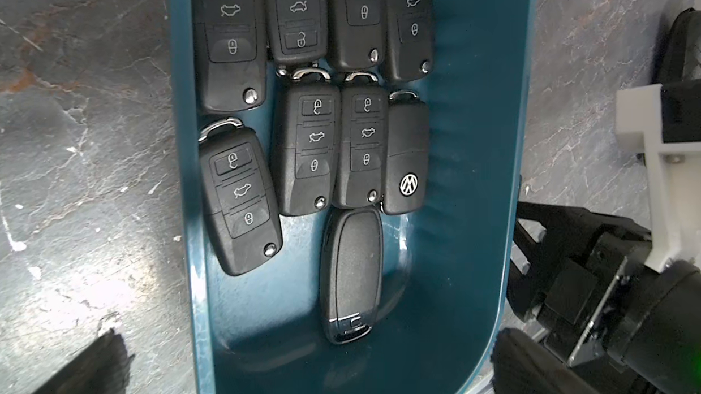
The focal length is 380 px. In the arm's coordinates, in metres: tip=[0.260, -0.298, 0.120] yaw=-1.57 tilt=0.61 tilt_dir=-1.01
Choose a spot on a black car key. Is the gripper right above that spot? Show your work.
Black car key: at (237, 187)
Spot straight below the gripper: (210, 236)
Gap right in the picture ≈ 0.013 m
Gap up in the picture ≈ 0.019 m
Picture right, in the arm's axes = (cos(yaw), sin(yaw)) = (cos(-1.57), sin(-1.57)) = (0.001, -1.000)
Picture up, in the arm's axes = (-sin(yaw), cos(yaw)) = (1.000, 0.001)
Move = gap right × picture right + gap up × picture up = 0.013 × (0.001, -1.000) + 0.019 × (1.000, 0.001) = (0.019, -0.013) m
Target = tip + move = (0.260, -0.298) + (0.019, -0.013) = (0.279, -0.311) m
Length of the move = √(0.019² + (-0.013)²) = 0.023 m
Lined up (within 0.02 m)? 0.023 ≥ 0.02, so no
